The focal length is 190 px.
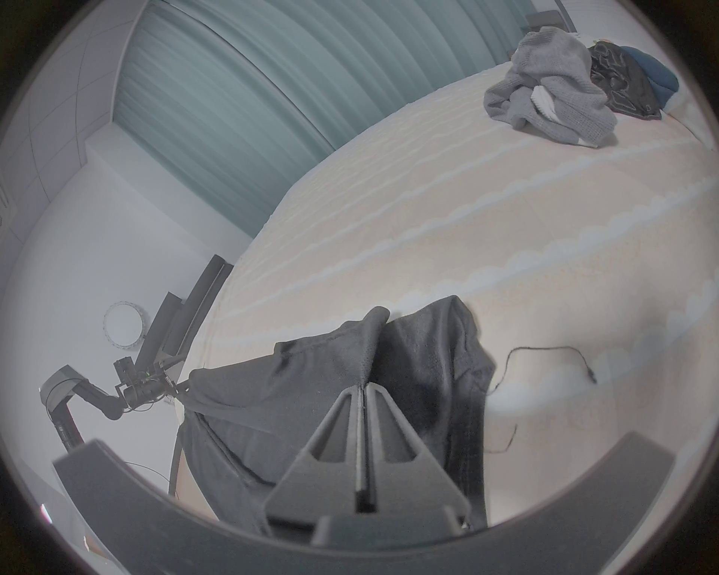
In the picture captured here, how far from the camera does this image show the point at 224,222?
2.083 meters

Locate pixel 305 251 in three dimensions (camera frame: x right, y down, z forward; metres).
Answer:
(-0.097, -0.065, 0.335)

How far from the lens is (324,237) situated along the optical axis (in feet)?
1.038

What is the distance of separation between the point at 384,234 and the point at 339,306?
96 millimetres

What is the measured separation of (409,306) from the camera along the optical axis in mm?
145

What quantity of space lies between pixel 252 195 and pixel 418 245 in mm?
2238

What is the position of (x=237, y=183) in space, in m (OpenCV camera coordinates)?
(-1.285, -1.094, 1.681)

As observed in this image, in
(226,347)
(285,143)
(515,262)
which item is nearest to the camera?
(515,262)

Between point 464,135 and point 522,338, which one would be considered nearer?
point 522,338

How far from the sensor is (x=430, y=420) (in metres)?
0.087

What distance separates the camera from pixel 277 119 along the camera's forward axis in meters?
1.100

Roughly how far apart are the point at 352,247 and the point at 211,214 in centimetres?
251.9

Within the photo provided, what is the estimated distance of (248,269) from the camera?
24.12 inches

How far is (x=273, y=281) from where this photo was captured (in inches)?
14.28

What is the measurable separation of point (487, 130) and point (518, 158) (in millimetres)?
111

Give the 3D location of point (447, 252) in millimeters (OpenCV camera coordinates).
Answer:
(71, -28, 148)

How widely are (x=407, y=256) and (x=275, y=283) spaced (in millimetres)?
267

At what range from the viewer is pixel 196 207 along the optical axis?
5.583ft

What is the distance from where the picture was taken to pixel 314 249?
1.033 feet

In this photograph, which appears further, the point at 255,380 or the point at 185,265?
the point at 185,265

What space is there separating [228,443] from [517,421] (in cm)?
30.4

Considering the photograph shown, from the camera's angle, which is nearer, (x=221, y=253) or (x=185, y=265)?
(x=185, y=265)

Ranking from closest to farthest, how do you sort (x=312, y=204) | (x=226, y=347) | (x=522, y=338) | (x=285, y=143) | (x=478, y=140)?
(x=522, y=338) → (x=478, y=140) → (x=226, y=347) → (x=312, y=204) → (x=285, y=143)
